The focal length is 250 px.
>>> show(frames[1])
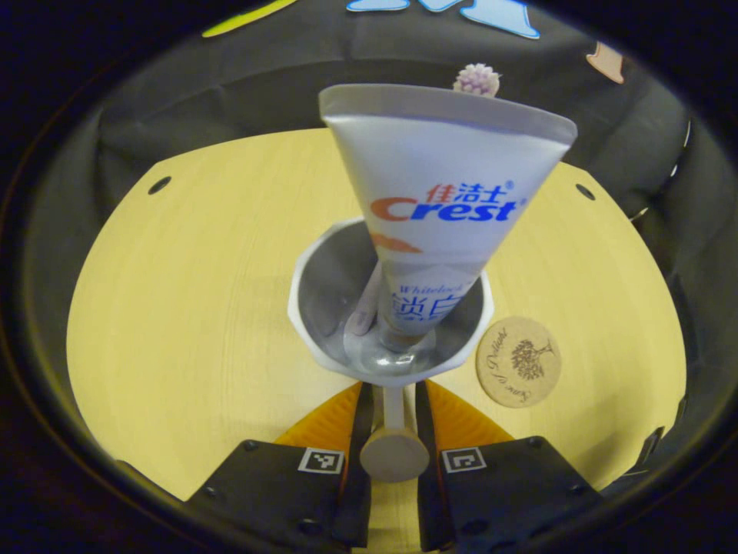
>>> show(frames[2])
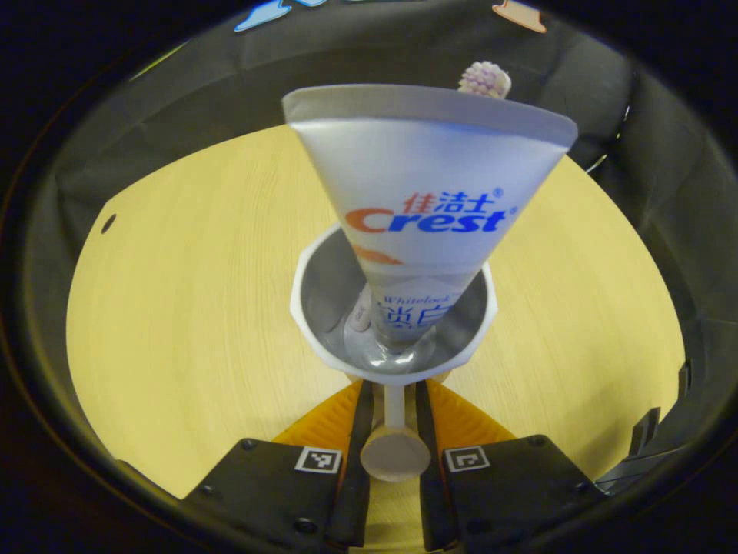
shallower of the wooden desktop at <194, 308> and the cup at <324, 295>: The cup.
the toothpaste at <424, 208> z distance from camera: 5 centimetres.
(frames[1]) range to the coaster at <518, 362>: 18 centimetres.
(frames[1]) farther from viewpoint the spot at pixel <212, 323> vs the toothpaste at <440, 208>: The spot at pixel <212, 323>.
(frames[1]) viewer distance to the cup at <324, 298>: 12 centimetres.
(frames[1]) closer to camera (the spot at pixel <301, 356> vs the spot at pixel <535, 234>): The spot at pixel <301, 356>.
